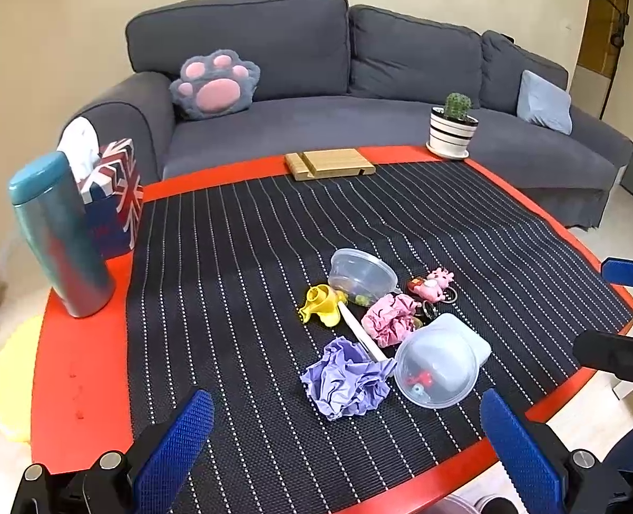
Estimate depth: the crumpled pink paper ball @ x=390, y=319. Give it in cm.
I'd say 23 centimetres.
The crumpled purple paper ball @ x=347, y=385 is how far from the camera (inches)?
Roughly 8 inches.
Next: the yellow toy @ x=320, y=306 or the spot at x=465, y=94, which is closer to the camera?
Pretty sure it's the yellow toy @ x=320, y=306.
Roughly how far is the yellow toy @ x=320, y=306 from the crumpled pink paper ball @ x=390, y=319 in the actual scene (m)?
Approximately 0.06 metres.
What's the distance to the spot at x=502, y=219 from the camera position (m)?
0.42 metres or so.
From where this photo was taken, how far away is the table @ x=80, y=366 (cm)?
Depth: 23 centimetres.
